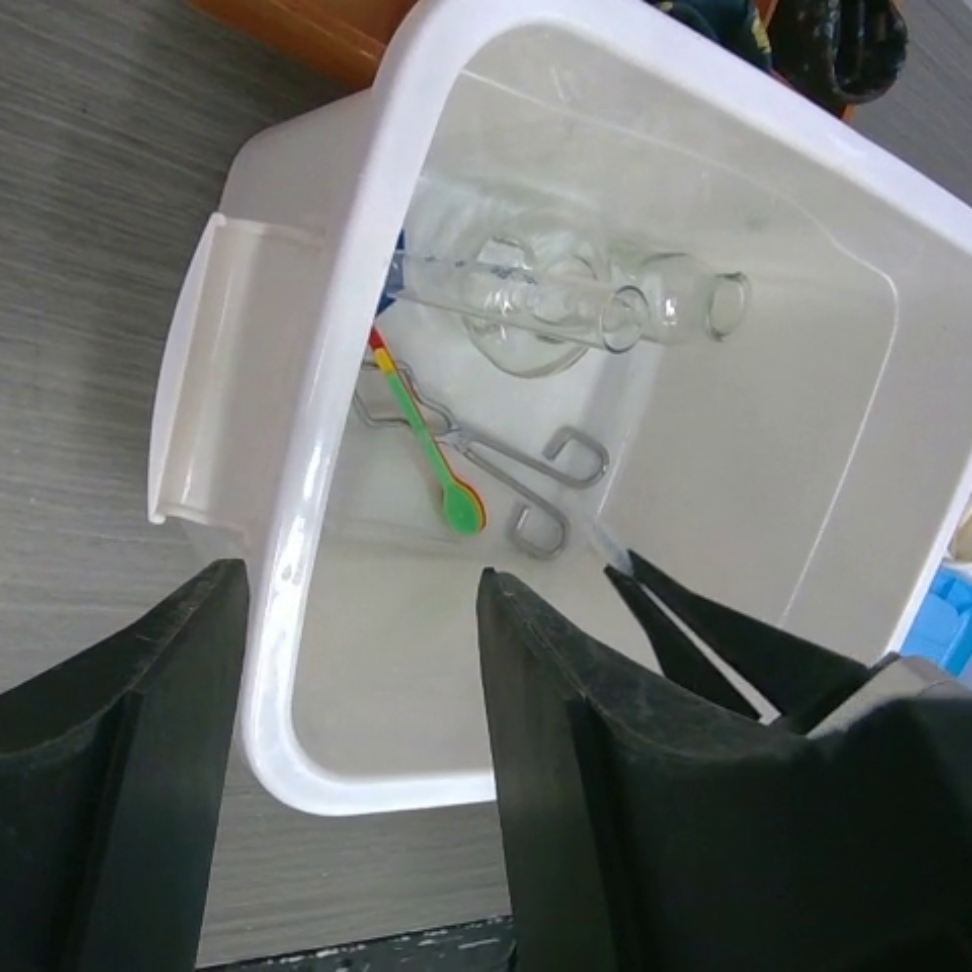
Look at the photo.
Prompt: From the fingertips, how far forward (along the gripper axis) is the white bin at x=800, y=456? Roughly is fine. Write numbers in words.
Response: Nineteen centimetres

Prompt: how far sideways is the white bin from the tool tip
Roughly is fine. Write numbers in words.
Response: Twenty-two centimetres right

